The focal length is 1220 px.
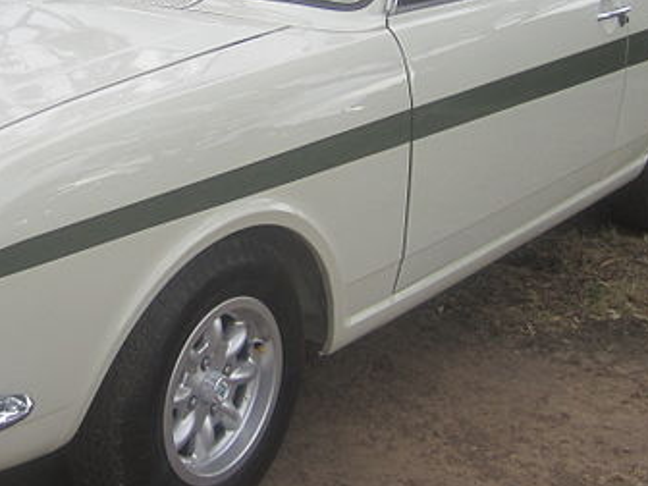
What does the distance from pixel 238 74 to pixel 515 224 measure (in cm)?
136

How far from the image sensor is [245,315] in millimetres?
2908

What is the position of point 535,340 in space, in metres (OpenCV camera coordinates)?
(0.68, 0.31, 4.16)

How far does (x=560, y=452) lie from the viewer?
3457 mm

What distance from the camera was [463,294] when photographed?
14.8 feet

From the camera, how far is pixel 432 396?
374 cm

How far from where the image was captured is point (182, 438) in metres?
2.86

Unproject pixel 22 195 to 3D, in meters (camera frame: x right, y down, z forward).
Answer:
(-0.56, -0.09, 2.24)

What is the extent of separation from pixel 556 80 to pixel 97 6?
1424 mm

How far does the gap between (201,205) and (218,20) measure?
2.28ft

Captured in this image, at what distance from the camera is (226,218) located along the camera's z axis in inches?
105

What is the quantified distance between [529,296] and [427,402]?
959mm

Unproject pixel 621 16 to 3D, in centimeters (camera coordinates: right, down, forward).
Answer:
(96, -75, 412)

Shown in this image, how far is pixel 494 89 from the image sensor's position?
11.4 feet

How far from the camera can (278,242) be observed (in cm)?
290

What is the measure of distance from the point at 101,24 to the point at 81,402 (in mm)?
1086

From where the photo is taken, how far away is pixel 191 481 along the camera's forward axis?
2872 millimetres

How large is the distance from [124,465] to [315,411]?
1060 millimetres
